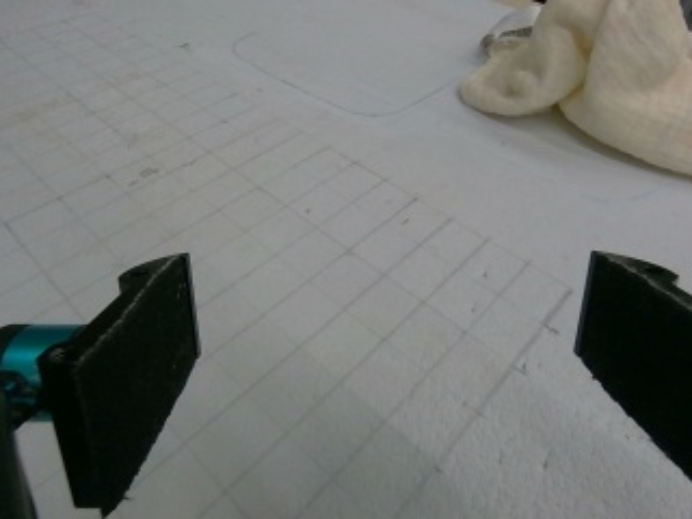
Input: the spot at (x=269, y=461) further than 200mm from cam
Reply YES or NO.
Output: NO
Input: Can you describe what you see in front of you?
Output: I see a whitish surface with hand-drawn-looking lines on it, and the two dark jaws of my gripper are open at the left and right. A bunched-up cream fabric item sits at the top right, with something shiny partly hidden behind it.
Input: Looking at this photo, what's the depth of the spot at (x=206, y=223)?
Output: 205mm
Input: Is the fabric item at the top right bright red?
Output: No, it's cream-coloured.
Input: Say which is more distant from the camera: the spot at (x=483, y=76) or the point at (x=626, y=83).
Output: the spot at (x=483, y=76)
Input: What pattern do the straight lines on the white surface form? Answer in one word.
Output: Grid
